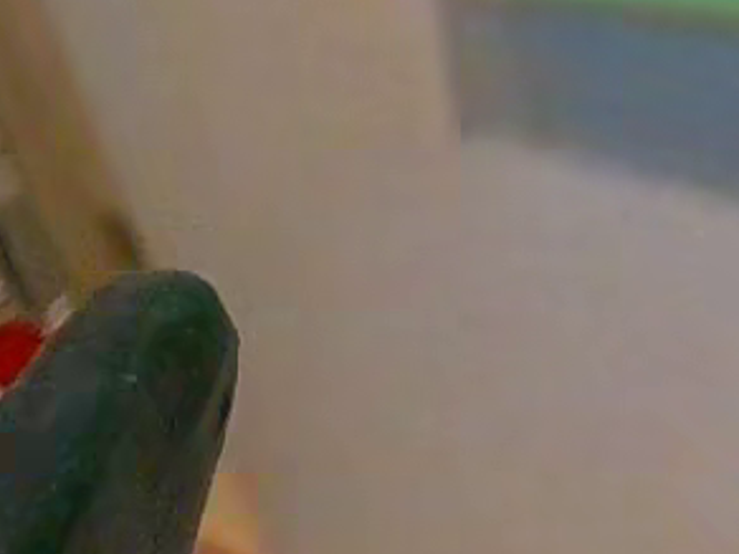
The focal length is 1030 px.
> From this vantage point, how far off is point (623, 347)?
38.5cm
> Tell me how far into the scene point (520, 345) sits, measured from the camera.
43.1cm
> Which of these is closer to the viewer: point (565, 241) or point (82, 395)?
Point (82, 395)
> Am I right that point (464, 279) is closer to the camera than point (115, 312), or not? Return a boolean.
False
